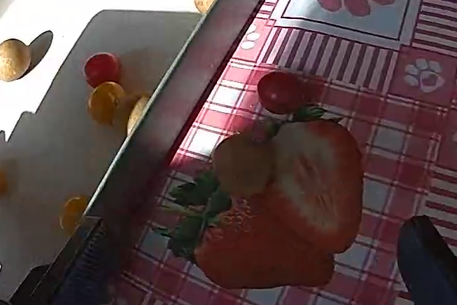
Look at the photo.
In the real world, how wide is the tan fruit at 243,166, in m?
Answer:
Around 0.026 meters across.
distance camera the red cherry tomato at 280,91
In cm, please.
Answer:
The depth is 18.7 centimeters.
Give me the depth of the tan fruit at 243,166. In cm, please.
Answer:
The depth is 17.1 centimeters.
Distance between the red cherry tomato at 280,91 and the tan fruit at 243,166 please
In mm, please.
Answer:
I'd say 38 millimeters.
